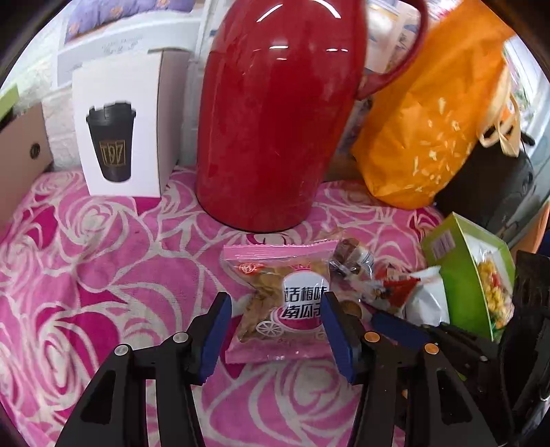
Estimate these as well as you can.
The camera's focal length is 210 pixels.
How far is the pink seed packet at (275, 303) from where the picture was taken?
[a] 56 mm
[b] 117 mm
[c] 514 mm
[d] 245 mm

b

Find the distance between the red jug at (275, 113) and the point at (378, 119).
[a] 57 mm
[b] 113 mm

b

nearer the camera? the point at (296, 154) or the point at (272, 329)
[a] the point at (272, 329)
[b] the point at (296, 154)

a

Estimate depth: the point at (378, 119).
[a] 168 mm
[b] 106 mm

a

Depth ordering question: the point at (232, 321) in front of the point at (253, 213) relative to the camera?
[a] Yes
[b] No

a

